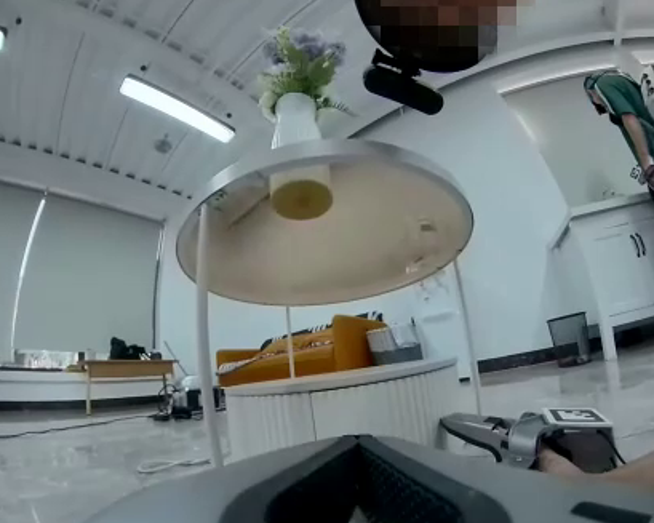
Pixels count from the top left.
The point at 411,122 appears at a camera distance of 2.07 m.
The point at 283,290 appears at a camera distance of 0.55 m.
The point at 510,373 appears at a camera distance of 1.02 m.
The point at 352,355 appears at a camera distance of 1.40 m.
